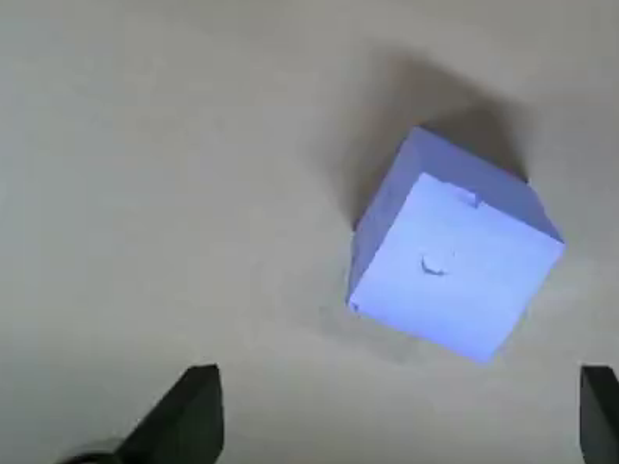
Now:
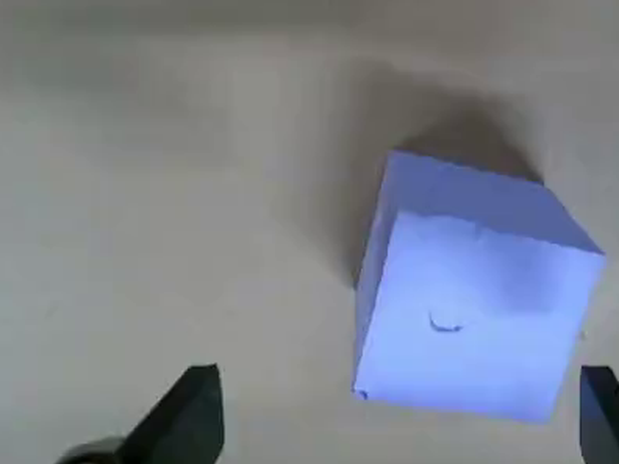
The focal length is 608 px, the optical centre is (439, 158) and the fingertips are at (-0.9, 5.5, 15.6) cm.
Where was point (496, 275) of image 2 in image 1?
[481, 239]
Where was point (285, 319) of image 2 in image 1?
[291, 243]
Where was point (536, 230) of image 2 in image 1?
[517, 214]
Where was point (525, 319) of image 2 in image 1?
[495, 278]
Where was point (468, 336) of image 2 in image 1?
[450, 281]
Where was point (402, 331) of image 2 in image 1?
[400, 266]
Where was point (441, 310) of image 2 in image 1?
[433, 255]
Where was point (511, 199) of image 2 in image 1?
[502, 187]
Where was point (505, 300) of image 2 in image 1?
[484, 259]
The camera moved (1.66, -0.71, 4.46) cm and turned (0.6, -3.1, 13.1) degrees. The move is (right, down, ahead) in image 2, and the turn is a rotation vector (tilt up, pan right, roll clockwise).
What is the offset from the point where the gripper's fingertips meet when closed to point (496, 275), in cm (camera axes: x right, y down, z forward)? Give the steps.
In image 1: (481, 239)
Lens distortion: small
Without the rotation = (481, 239) rotated by (-0.6, 3.1, -13.1) degrees = (532, 230)
Parallax in y = 230 − 275 = -45 px
Pixels from centre = 230 − 158 = 72 px
Depth = (focal length × move down − pixels from centre × move ahead) / parallax = (608 × (-0.71) − 72 × 4.46) / (-45) = (-431.68 − 321.12) / (-45) = -752.8 / (-45) = 16.7 cm
Right of the camera = (x − centre x) × depth / focal length = (496 − 439) × 16.7 / 608 = 1.6 cm
Down from the camera = (y − centre y) × depth / focal length = (275 − 158) × 16.7 / 608 = 3.2 cm
From the fingertips = (right, down, depth) − fingertips = (1.6, 3.2, 16.7) − (-0.9, 5.5, 15.6) = (2.5, -2.3, 1.1) cm
Between the fingers? no
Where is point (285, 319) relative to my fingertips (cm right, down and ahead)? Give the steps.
In image 1: (291, 243)
Lens distortion: small
Without the rotation = (291, 243) rotated by (-0.6, 3.1, -13.1) degrees = (348, 276)
Parallax in x = 348 − 285 = 63 px
Pixels from centre = 348 − 439 = -91 px
Depth = (focal length × move right − pixels from centre × move ahead) / parallax = (608 × 1.66 − (-91) × 4.46) / 63 = (1009.28 − (-405.86)) / 63 = 1415.14 / 63 = 22.5 cm
Right of the camera = (x − centre x) × depth / focal length = (285 − 439) × 22.5 / 608 = -5.7 cm
Down from the camera = (y − centre y) × depth / focal length = (319 − 158) × 22.5 / 608 = 6.0 cm
From the fingertips = (right, down, depth) − fingertips = (-5.7, 6.0, 22.5) − (-0.9, 5.5, 15.6) = (-4.8, 0.5, 6.9) cm
Between the fingers? no
